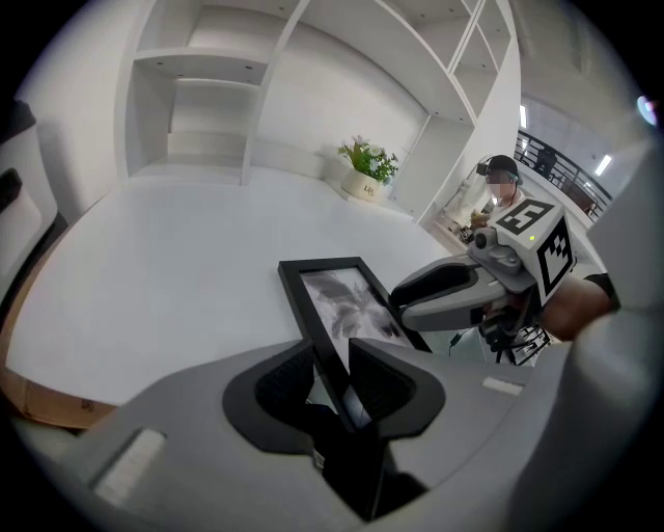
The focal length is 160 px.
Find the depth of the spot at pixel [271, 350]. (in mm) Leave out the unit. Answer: 85
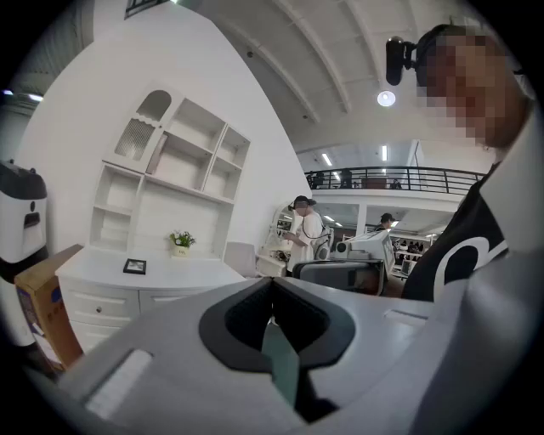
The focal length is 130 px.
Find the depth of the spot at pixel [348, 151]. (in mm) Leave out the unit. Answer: 4530
